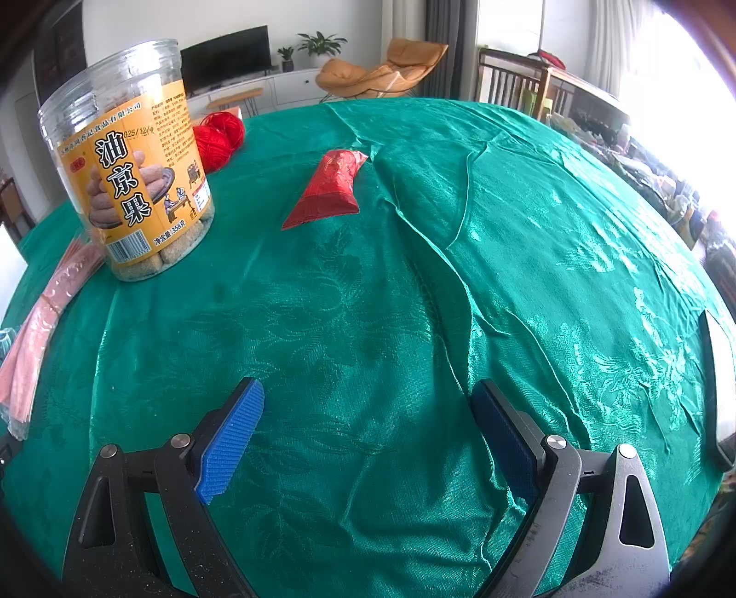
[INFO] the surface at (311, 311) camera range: 15 centimetres
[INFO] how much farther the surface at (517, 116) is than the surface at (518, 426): 35 centimetres
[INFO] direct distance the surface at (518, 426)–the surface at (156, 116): 23 centimetres
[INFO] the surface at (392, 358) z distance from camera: 13 centimetres
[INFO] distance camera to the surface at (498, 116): 40 centimetres
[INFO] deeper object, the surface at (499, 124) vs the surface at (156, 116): The surface at (499, 124)
